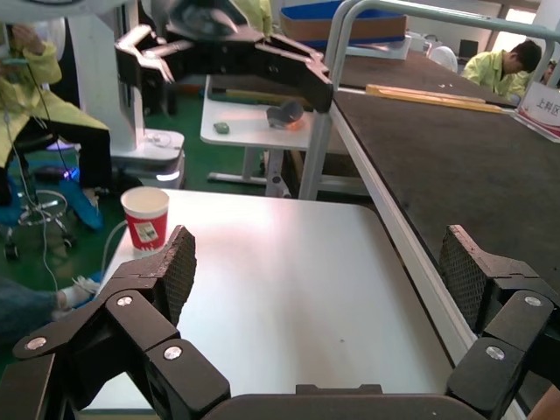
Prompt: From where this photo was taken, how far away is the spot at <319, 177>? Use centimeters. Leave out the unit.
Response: 133.9

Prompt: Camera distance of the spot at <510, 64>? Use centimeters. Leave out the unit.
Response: 278.0

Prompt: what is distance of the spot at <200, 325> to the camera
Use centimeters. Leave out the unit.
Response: 63.5

